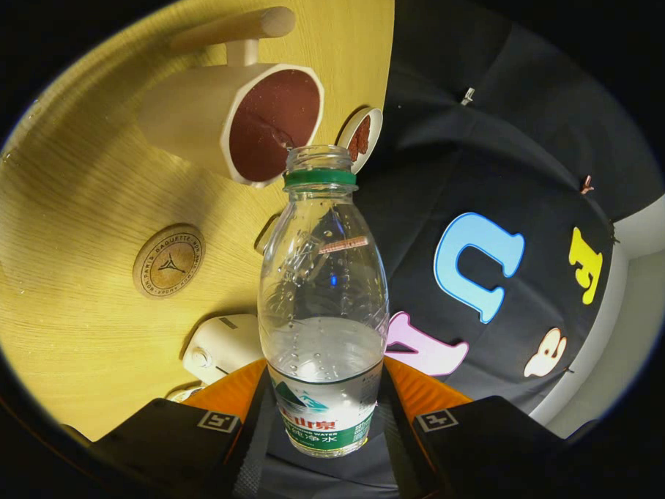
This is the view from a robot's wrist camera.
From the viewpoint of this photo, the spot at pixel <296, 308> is 0.09 m away.
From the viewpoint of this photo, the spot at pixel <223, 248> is 0.30 m away.
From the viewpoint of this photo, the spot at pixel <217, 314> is 0.34 m away.
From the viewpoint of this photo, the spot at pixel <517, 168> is 0.64 m away.
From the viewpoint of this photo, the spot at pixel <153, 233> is 0.19 m away.
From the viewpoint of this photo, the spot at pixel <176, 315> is 0.26 m away.
